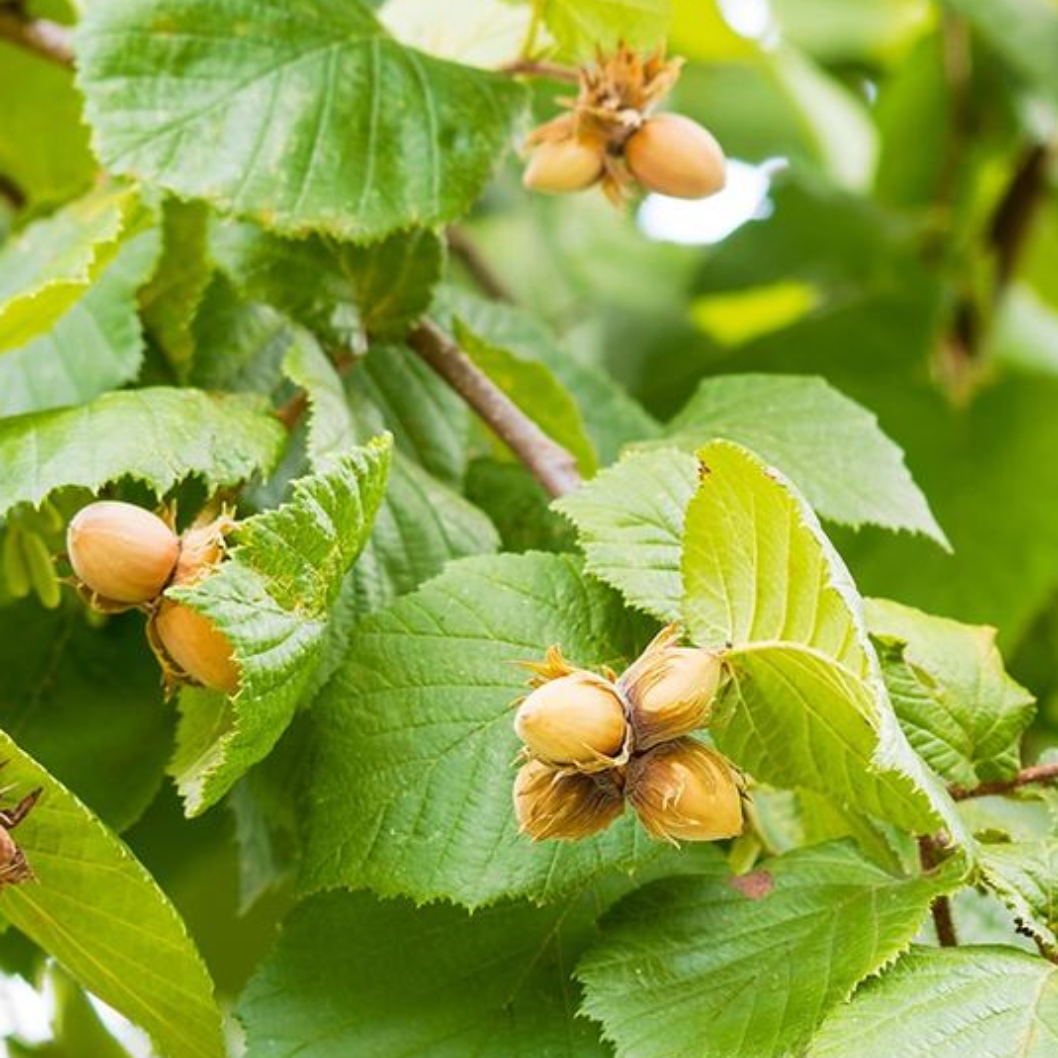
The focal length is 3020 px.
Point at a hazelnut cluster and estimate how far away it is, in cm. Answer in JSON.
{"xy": [625, 748], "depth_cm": 47.5}
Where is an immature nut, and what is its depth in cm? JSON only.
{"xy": [669, 691], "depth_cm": 47.4}
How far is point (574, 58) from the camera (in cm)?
59.9
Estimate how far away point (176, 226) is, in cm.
62.7
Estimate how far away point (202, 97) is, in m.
0.576
